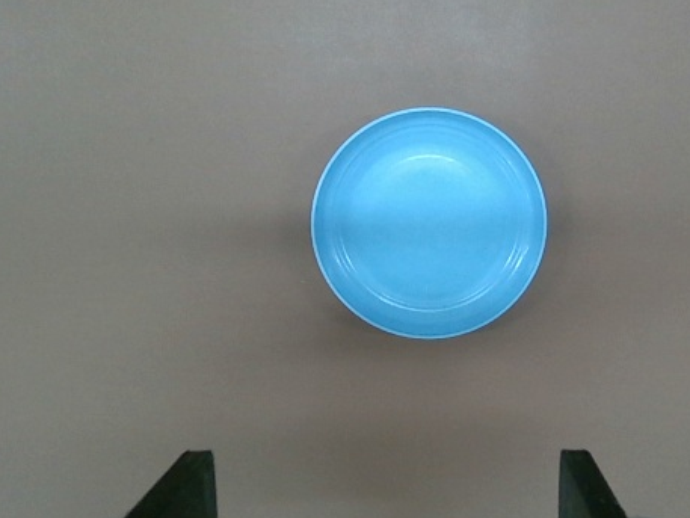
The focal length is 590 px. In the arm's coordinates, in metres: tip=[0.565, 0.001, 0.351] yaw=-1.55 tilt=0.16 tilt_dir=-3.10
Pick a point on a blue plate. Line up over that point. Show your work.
Blue plate: pixel (429, 209)
Where the gripper would land: (411, 213)
Error right in the image ≈ 0.015 m
Error up in the image ≈ 0.004 m
Image right, in the arm's axes = (cos(yaw), sin(yaw)) = (cos(-1.55), sin(-1.55)) = (0.021, -1.000)
Image up, in the arm's axes = (-sin(yaw), cos(yaw)) = (1.000, 0.021)
Move = error right × image right + error up × image up = 0.015 × (0.021, -1.000) + 0.004 × (1.000, 0.021) = (0.004, -0.015) m
Target = tip + move = (0.565, 0.001) + (0.004, -0.015) = (0.569, -0.014) m
Length of the move = √(0.004² + (-0.015)²) = 0.016 m
Already lined up (within 0.02 m)? 0.016 < 0.02, so yes
